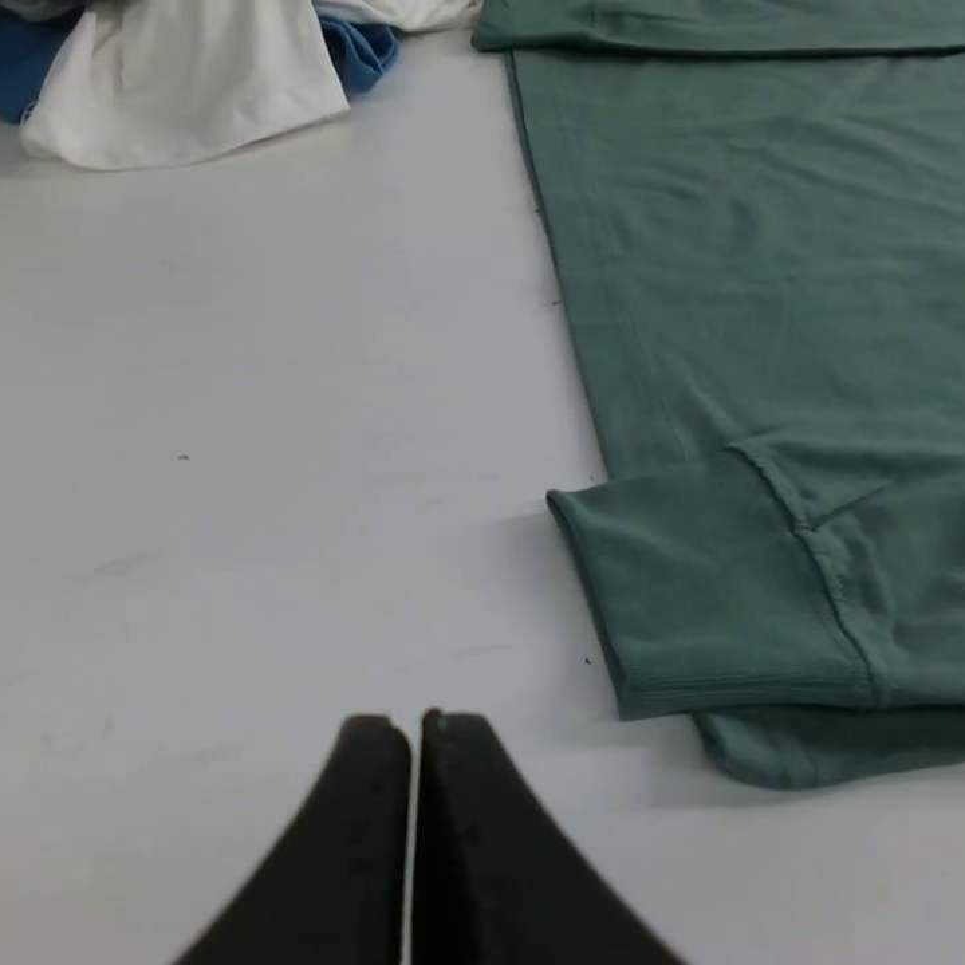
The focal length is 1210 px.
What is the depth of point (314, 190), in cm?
50.3
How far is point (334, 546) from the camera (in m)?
0.34
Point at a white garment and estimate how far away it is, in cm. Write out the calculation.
Position in the image: (189, 78)
Opposite edges: (43, 85), (339, 85)
Size in pixels = 339 - 43 = 296 px
Physical size ~ 13.0 cm
Depth = focal length * physical size / size in pixels = 1210 * 13.0 / 296 = 53.1 cm
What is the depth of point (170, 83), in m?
0.55
